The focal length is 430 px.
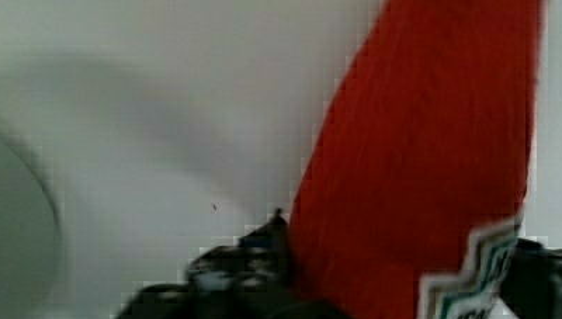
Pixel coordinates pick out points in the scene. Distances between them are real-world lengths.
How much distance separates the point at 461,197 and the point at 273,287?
3.40 inches

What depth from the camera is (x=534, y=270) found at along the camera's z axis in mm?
123

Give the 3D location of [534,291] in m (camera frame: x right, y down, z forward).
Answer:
(0.072, 0.038, 0.123)

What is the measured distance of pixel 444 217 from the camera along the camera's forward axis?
0.15 meters

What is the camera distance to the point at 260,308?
95 mm

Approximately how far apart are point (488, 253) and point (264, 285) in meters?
0.09

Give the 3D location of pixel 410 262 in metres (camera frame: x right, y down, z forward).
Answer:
(0.046, 0.036, 0.153)

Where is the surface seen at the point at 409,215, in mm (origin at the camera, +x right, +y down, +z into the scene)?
(46, 20, 156)

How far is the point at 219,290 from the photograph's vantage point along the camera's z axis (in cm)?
10.8

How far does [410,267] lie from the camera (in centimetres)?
15.2

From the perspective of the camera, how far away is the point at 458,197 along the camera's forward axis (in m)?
0.16

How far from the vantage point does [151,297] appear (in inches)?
3.98

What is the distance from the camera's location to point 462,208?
0.510ft

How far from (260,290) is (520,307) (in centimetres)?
8.3

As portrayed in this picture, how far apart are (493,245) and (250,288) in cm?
9.2

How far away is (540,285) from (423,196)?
4.7 centimetres

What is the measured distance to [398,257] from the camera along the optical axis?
0.15 m
